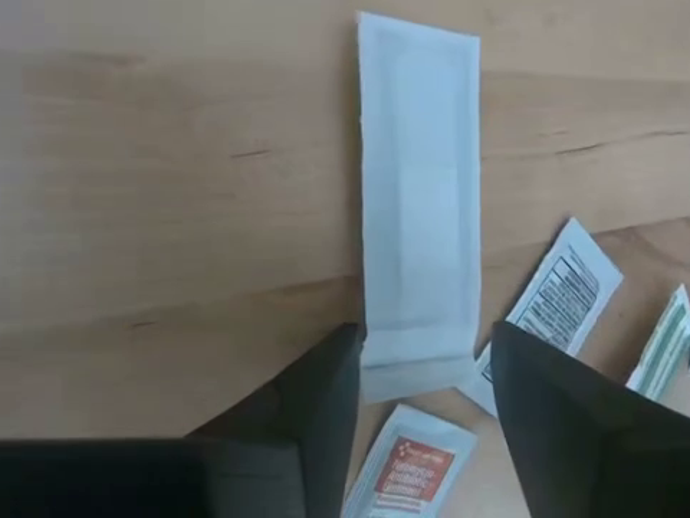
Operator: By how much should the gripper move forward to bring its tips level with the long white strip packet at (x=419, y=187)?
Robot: 12 mm.
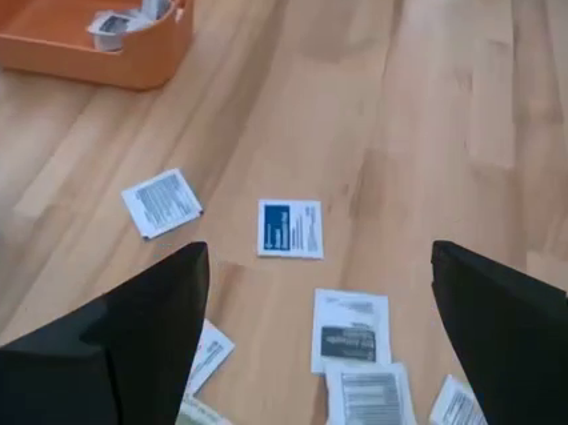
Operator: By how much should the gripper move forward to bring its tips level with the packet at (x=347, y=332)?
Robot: 145 mm.
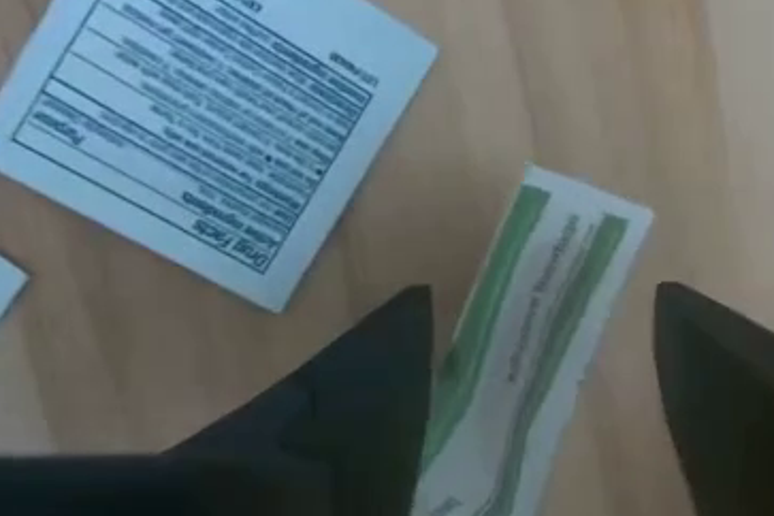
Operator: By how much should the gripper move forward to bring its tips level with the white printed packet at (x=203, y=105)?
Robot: 5 mm.
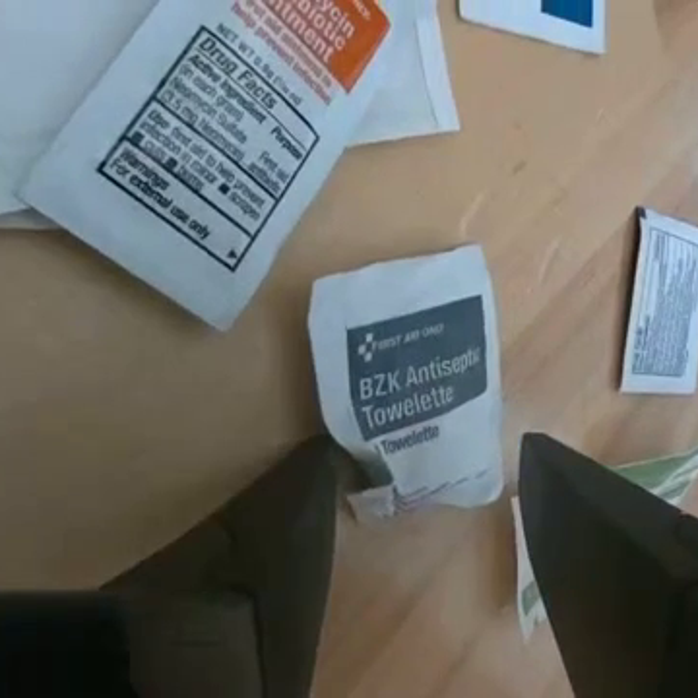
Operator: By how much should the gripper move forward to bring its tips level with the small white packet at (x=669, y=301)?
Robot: 78 mm.
